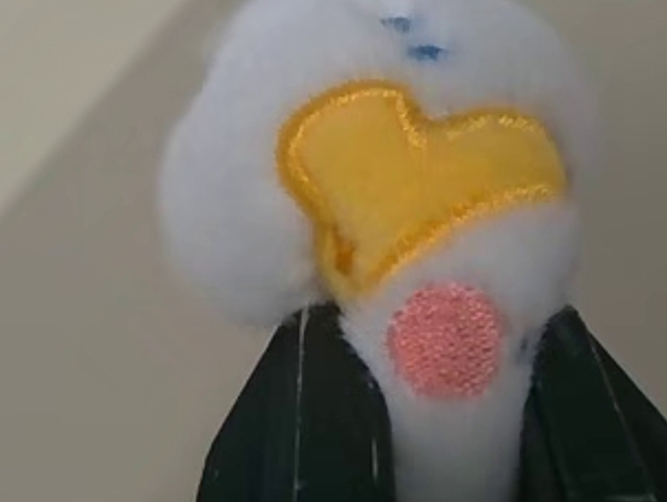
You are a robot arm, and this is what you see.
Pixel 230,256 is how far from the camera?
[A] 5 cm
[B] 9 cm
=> [B]
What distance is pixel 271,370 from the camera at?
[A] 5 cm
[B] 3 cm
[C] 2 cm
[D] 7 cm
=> [D]
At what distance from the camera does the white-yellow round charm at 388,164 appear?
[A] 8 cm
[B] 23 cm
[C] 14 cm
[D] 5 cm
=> [A]
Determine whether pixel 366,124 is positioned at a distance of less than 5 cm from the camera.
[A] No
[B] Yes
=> [A]
